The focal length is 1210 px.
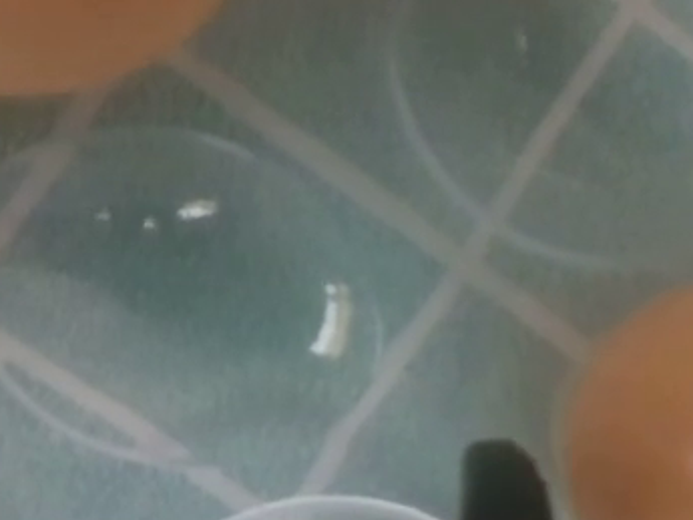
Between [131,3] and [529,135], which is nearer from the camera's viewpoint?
[131,3]

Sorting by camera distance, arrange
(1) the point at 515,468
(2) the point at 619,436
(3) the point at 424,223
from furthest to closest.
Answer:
(3) the point at 424,223 → (2) the point at 619,436 → (1) the point at 515,468

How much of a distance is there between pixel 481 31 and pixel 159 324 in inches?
2.17

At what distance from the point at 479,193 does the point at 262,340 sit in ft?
0.111

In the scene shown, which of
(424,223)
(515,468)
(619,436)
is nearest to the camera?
(515,468)

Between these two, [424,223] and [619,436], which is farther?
[424,223]

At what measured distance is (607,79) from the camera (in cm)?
16.0

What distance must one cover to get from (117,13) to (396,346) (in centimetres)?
5.9

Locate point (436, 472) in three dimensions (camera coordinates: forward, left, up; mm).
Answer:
(157, -12, -28)

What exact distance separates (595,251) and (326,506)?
0.049 metres

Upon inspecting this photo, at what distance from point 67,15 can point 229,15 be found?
3.8 cm

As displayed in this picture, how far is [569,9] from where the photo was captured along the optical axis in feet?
0.520

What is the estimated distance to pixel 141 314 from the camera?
0.148 meters

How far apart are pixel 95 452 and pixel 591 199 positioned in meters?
0.071

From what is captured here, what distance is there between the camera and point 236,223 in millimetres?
150

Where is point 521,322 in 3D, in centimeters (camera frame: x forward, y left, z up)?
(15.9, -2.3, -0.8)

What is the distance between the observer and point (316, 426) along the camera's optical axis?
15.3cm

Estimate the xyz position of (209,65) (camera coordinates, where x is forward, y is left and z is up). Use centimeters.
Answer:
(14.9, 1.7, 2.4)

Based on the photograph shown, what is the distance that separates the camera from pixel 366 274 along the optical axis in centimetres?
15.4

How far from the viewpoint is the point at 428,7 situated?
15.4cm

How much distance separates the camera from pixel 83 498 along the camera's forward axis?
147 millimetres

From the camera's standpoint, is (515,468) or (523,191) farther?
(523,191)

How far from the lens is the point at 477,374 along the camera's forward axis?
157mm
